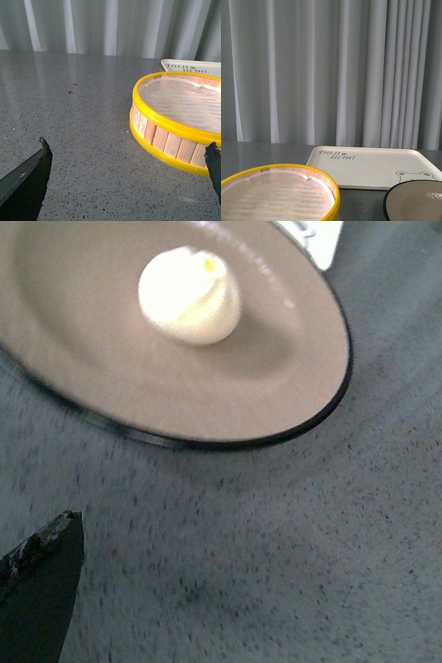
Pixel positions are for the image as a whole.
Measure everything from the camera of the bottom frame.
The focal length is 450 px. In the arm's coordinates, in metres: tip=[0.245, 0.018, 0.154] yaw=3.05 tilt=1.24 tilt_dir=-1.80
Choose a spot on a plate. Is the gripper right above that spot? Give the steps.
Plate: pixel (53, 286)
Going straight down, the gripper lands at: (135, 640)
Offset right in the picture ≈ -0.074 m
Offset up in the picture ≈ 0.156 m
Picture right, in the arm's axes = (cos(yaw), sin(yaw)) = (cos(3.05), sin(3.05)) = (-0.996, 0.091)
Picture up, in the arm's axes = (-sin(yaw), cos(yaw)) = (-0.091, -0.996)
Move = offset right × picture right + offset up × picture up = -0.074 × (-0.996, 0.091) + 0.156 × (-0.091, -0.996) = (0.060, -0.162) m
Goal = tip + move = (0.245, 0.018) + (0.060, -0.162) = (0.305, -0.144) m
Distance to move = √(0.060² + (-0.162)²) = 0.173 m
Lined up (within 0.02 m)? 0.173 ≥ 0.02, so no
